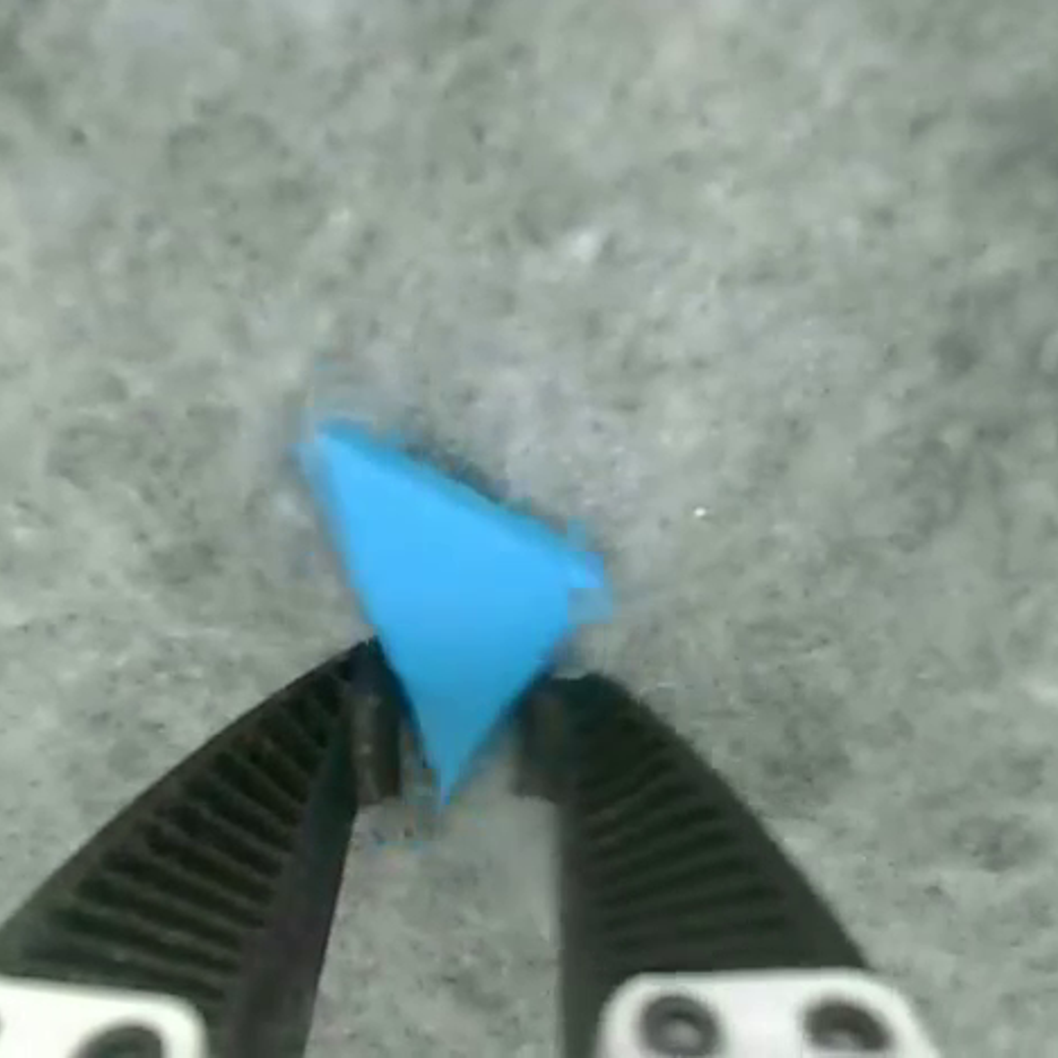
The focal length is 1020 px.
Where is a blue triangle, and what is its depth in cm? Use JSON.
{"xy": [457, 582], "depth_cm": 10.4}
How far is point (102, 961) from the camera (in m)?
0.080
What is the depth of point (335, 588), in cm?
11.2
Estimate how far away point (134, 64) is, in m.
0.090
